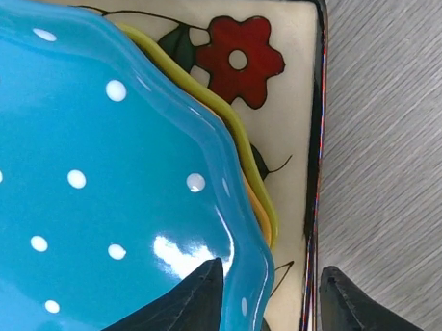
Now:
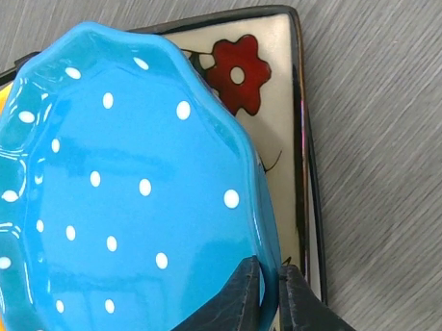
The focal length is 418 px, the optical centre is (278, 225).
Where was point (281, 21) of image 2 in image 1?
[307, 10]
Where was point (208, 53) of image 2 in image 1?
[202, 28]
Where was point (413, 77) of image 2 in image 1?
[420, 80]
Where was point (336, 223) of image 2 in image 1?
[324, 216]
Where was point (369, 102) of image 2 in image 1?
[371, 99]
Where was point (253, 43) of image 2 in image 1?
[265, 28]
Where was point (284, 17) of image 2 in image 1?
[311, 7]
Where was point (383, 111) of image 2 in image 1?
[385, 110]
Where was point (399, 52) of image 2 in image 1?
[409, 51]
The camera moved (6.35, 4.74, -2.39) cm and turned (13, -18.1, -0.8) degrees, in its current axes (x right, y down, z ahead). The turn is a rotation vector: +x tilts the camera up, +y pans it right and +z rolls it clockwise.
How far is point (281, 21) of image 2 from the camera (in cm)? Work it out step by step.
Same point in image 1: (307, 10)
Lens distortion: small
Corrected for the turn = (307, 10) rotated by (-13, 18.1, 0.8) degrees = (441, 110)
Shift in x = 441 - 281 = 160 px
Pixels from centre = 441 - 278 = 163 px
Depth = (focal length * move right - pixels from centre * move ahead) / shift = (418 * 6.35 - 163 * (-2.39)) / 160 = (2654.3 - (-389.57)) / 160 = 3043.87 / 160 = 19.0 cm
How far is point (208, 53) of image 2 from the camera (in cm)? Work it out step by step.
Same point in image 1: (202, 28)
Lens distortion: small
Corrected for the turn = (202, 28) rotated by (-13, 18.1, 0.8) degrees = (338, 136)
Shift in x = 338 - 208 = 130 px
Pixels from centre = 338 - 278 = 60 px
Depth = (focal length * move right - pixels from centre * move ahead) / shift = (418 * 6.35 - 60 * (-2.39)) / 130 = (2654.3 - (-143.4)) / 130 = 2797.7 / 130 = 21.5 cm
